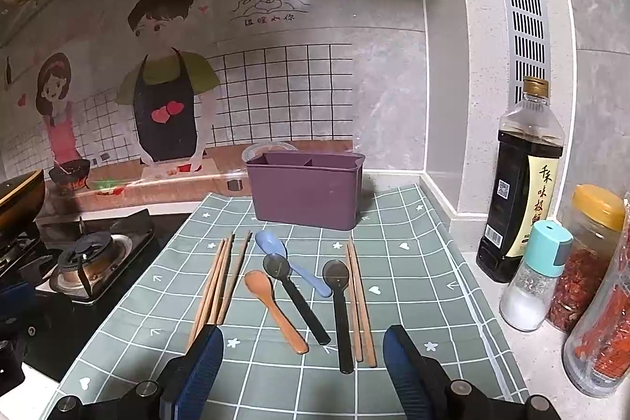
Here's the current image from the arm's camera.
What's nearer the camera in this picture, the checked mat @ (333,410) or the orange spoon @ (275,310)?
The checked mat.

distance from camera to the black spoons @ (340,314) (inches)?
12.2in.

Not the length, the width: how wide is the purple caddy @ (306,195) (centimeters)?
18.5cm.

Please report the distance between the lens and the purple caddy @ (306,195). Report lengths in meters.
0.458m.

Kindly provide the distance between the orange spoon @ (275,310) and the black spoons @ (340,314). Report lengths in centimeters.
7.0cm.

